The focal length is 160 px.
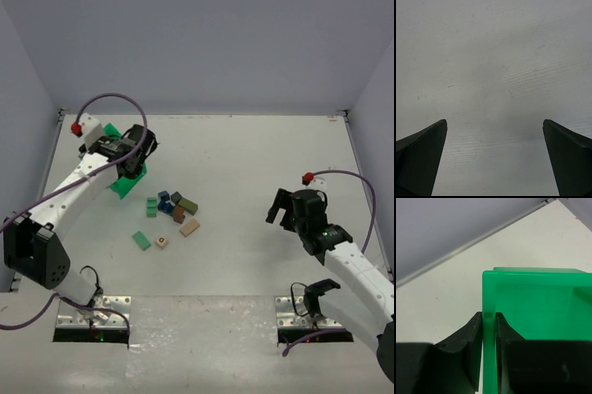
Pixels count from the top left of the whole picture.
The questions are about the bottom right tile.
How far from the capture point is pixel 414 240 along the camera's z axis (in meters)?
0.41

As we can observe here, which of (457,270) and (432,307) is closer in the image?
(432,307)

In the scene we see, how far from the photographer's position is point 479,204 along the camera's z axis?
1.402ft

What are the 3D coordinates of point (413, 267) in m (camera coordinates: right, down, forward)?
(-0.244, -0.087, 0.485)

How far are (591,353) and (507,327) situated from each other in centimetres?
7.2

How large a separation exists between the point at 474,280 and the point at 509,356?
410mm

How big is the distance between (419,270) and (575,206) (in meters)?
0.54

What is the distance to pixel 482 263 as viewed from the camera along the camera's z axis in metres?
0.46

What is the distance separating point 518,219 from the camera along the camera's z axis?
50.9 cm

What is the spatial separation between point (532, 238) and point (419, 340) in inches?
16.27

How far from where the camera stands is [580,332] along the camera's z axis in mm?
186

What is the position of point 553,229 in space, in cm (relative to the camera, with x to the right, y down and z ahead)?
(18.0, -20.3, 47.9)

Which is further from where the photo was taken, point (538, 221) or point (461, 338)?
point (538, 221)

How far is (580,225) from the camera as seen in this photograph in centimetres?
47.8

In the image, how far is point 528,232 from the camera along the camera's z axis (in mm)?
480

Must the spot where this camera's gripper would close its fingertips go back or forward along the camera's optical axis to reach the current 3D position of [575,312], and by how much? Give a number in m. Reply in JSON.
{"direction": "forward", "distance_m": 0.044}

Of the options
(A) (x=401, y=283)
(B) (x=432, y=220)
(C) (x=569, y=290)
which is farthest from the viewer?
(A) (x=401, y=283)

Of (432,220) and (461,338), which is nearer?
(461,338)

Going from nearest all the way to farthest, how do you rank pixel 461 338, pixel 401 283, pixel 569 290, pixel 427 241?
pixel 461 338
pixel 569 290
pixel 427 241
pixel 401 283

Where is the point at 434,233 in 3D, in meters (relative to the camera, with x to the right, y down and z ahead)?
(-0.160, -0.167, 0.428)

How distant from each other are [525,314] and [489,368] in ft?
0.31

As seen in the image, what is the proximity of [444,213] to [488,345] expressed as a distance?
0.38 metres

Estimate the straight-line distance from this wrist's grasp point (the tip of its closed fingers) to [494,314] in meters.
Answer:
0.02

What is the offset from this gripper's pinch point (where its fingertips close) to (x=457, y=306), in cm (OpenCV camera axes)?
(-8.9, 0.1, 26.3)

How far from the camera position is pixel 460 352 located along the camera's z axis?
6.0 cm

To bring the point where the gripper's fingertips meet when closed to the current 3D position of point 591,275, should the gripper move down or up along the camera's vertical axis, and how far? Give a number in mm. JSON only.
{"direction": "up", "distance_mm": 41}

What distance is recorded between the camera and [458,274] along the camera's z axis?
44.5 cm
